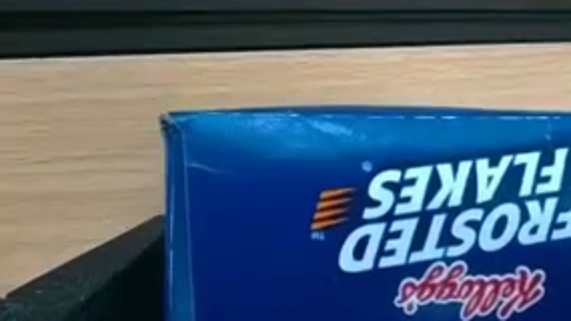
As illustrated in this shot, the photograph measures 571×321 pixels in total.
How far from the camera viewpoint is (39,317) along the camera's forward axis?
7.3cm

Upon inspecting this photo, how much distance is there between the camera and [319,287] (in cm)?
7.9

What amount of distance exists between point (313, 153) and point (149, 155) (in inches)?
4.89

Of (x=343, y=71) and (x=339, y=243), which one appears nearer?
(x=339, y=243)

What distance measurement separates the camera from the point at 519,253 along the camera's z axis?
79 millimetres

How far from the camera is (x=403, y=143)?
0.254 ft

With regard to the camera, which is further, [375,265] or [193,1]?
[193,1]

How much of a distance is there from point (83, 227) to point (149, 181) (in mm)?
22

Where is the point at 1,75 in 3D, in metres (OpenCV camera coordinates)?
(-0.076, -0.023, 0.181)

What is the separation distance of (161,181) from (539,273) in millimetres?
134

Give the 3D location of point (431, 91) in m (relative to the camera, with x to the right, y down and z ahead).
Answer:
(0.053, -0.025, 0.232)

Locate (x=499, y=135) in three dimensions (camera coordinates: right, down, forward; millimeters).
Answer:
(26, -3, 78)

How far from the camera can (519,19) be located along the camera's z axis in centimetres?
26.6

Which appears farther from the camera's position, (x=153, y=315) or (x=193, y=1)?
(x=193, y=1)

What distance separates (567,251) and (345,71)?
0.145 meters

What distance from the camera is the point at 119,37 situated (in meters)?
0.217

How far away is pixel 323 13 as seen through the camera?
0.785 ft

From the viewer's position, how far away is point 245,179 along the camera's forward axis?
0.078 meters

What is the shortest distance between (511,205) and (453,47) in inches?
6.66

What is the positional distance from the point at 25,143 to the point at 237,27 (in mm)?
83

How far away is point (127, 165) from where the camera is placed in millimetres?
192
